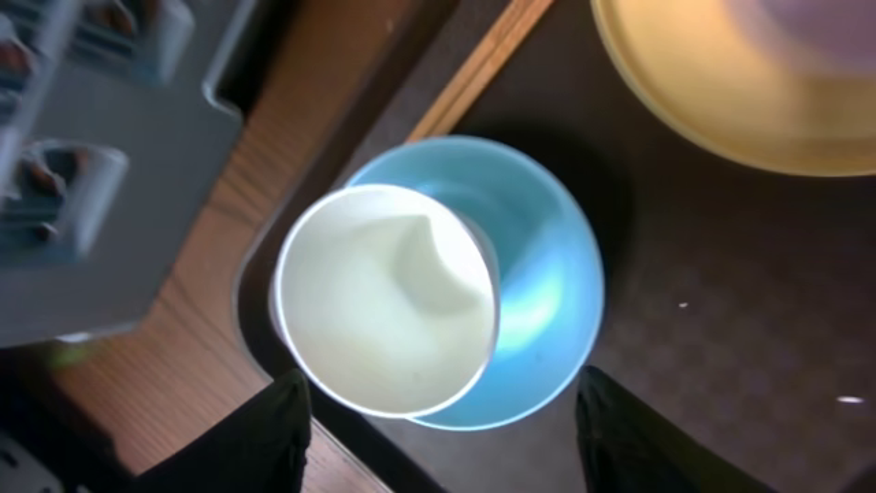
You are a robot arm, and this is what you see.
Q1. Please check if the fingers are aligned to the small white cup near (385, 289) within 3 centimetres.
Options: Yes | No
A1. No

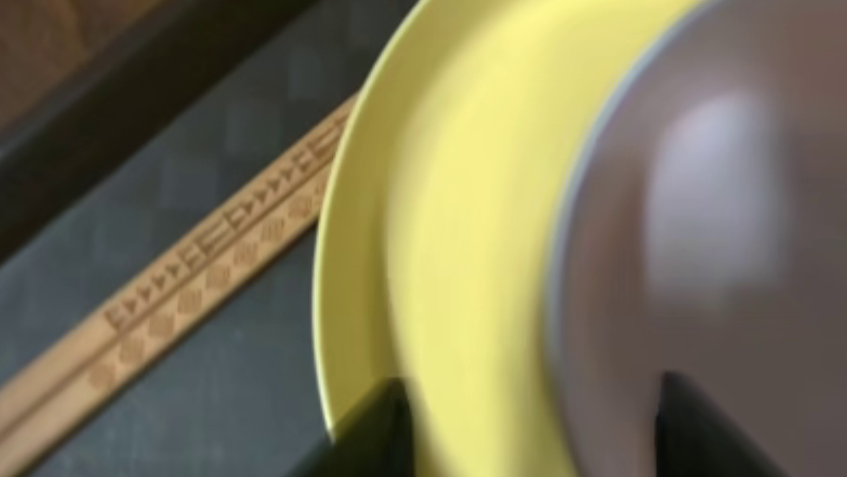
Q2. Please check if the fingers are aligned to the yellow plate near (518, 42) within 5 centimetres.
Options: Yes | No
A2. Yes

